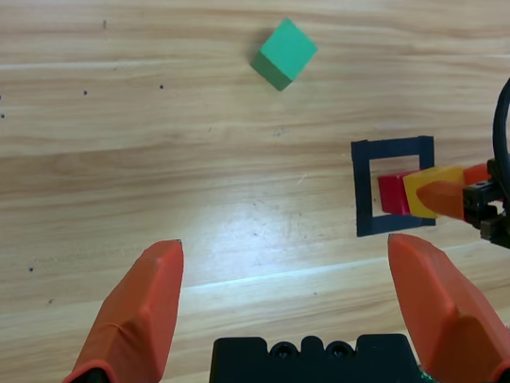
[request] Width of the green cube at 283,53 please.
A) 28 mm
B) 53 mm
[reply] B)
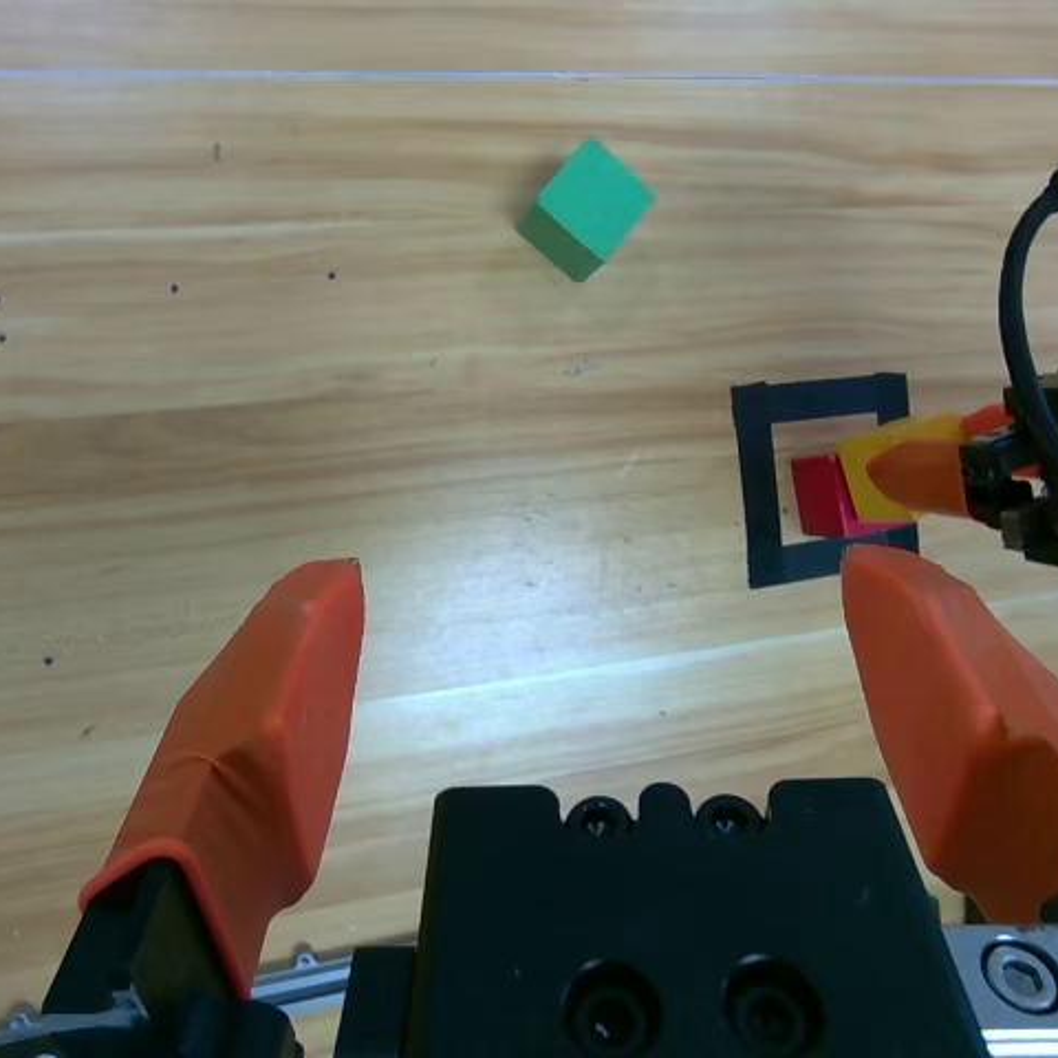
[request] Width of the teal-green cube at 591,206 please.
A) 28 mm
B) 54 mm
[reply] B)
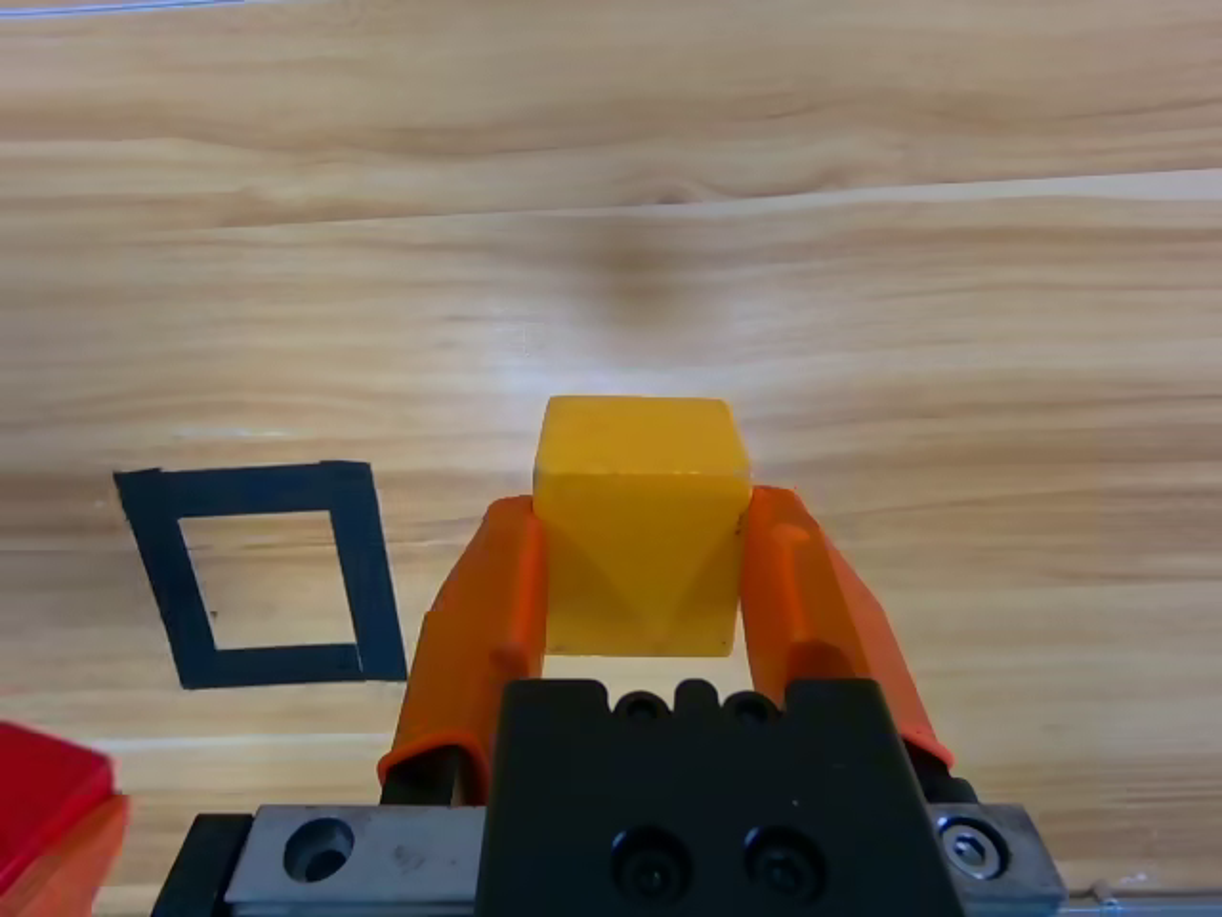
[request] Width of the tape rectangle at 363,574 please.
A) 212 mm
B) 102 mm
C) 147 mm
D) 70 mm
[reply] B)
